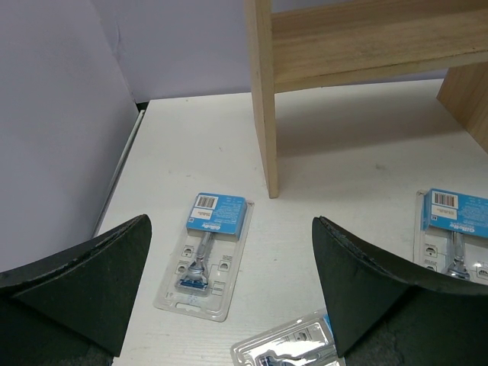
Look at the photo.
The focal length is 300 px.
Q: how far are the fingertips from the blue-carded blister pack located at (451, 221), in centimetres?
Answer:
39.6 cm
